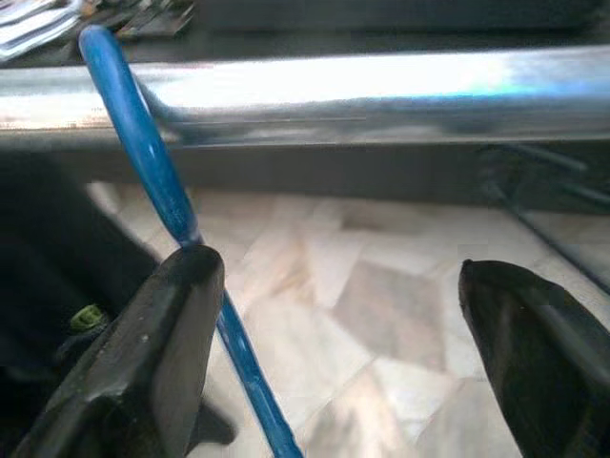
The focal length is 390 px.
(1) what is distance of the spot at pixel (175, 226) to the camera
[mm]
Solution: 104
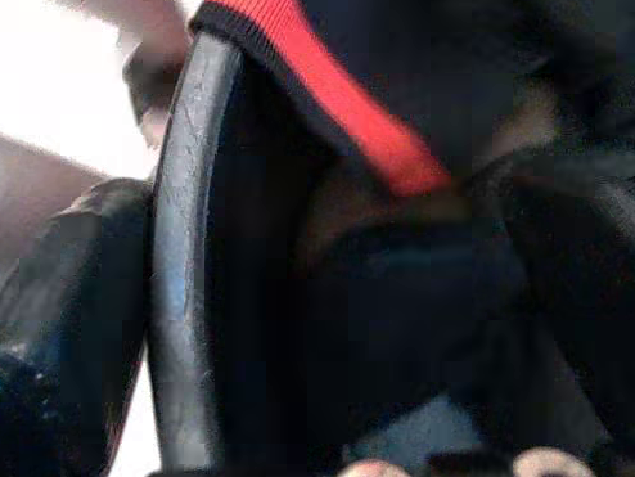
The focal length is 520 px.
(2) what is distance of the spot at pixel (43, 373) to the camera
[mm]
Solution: 57
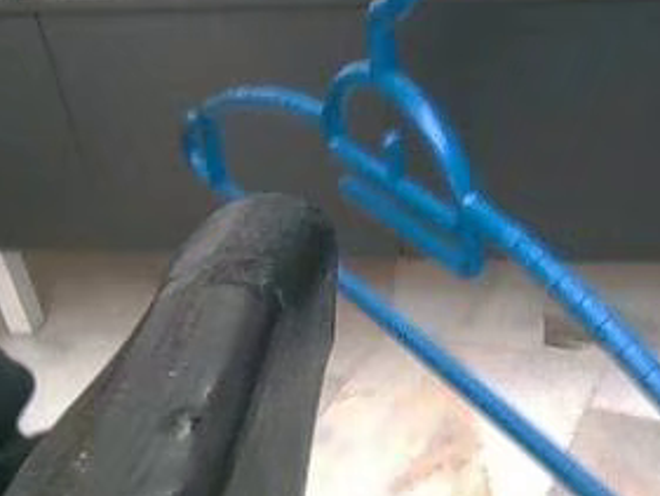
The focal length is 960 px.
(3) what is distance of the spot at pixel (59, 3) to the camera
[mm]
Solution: 1025
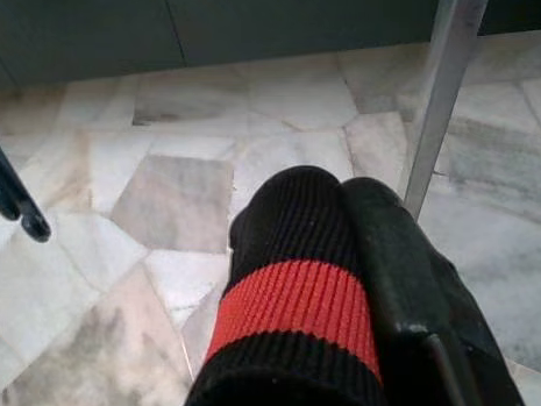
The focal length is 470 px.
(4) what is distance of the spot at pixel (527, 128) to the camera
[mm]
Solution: 1015
